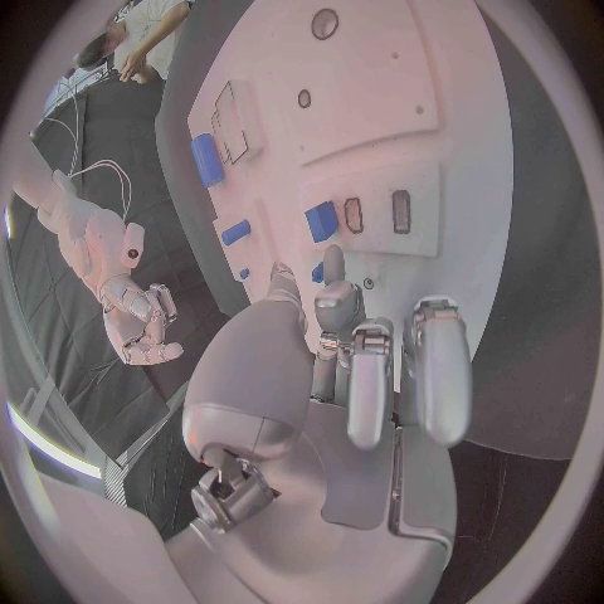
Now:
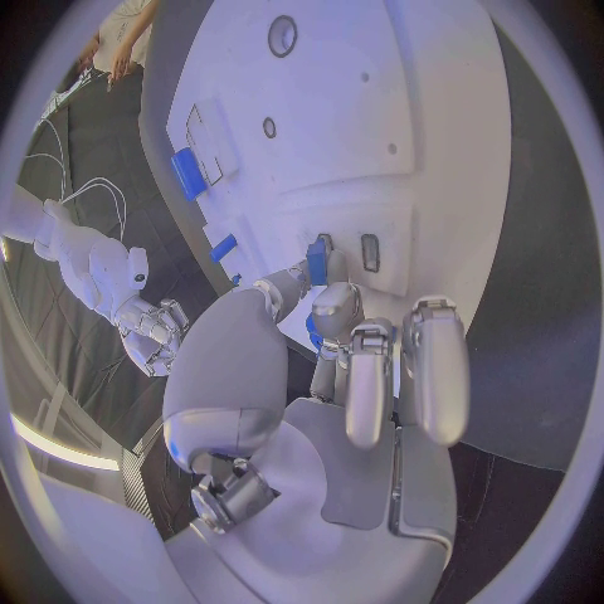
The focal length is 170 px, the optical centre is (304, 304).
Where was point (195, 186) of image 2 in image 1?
[212, 171]
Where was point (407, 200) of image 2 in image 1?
[433, 157]
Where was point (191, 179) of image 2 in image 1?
[209, 163]
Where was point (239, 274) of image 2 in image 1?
[247, 269]
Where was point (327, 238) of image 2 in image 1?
[356, 202]
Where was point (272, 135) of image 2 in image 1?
[306, 105]
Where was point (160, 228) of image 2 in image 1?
[164, 235]
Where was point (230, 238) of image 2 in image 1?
[244, 223]
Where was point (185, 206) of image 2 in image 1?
[195, 205]
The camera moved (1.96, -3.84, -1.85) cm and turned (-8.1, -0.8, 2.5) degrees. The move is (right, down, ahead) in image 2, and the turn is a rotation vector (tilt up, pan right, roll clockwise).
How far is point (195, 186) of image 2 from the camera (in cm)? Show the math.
Same point in image 1: (212, 171)
Lens distortion: too large to triangulate
Depth by eye ≈ 19.1 cm
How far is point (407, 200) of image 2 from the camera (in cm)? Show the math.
Same point in image 1: (433, 157)
Lens distortion: too large to triangulate
Depth by eye ≈ 7.8 cm
